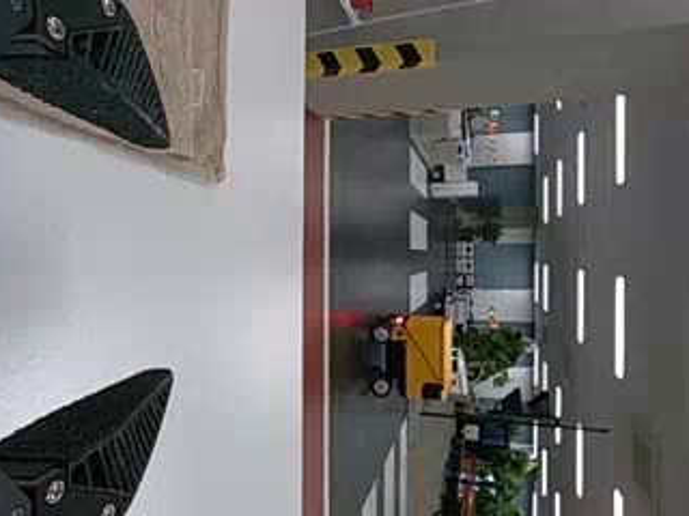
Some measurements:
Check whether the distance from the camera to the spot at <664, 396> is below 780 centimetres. yes
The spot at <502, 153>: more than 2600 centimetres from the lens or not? no
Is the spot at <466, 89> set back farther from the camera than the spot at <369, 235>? no
